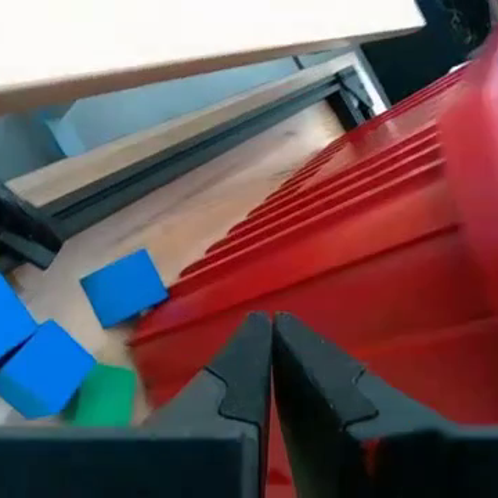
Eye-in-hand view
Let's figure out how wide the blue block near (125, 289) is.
1.6 inches

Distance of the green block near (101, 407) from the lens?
8.6 inches

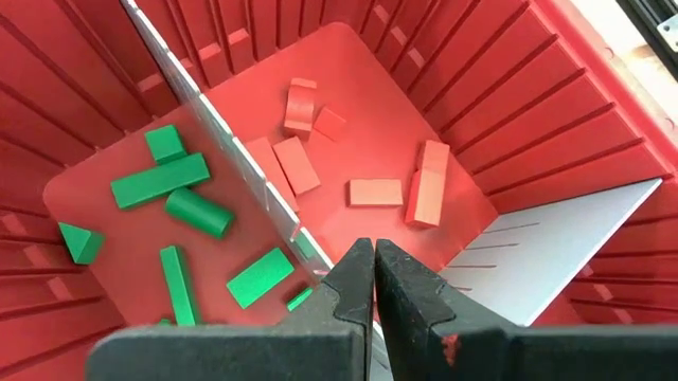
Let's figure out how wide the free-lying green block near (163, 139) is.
1.2 inches

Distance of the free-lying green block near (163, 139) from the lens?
13.6 inches

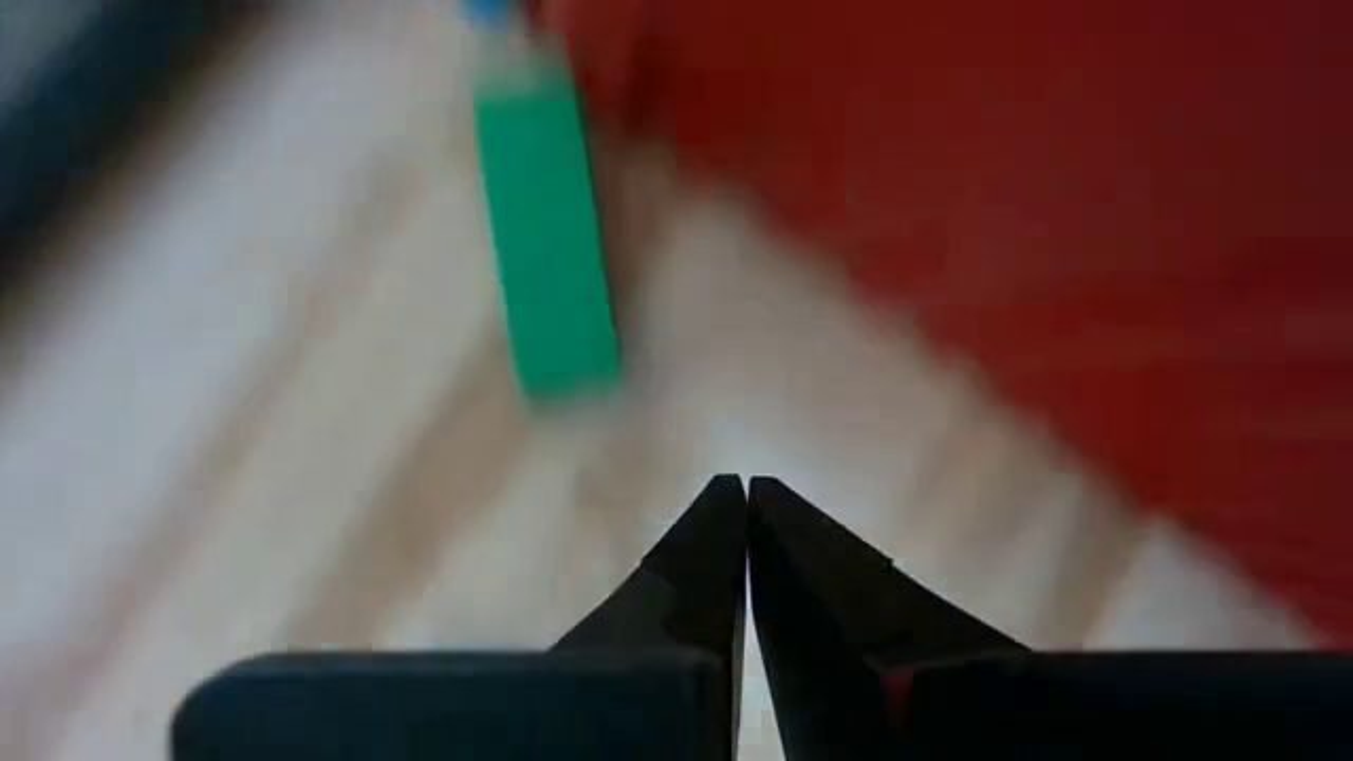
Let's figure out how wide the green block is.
1.1 inches

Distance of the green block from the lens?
7.4 inches

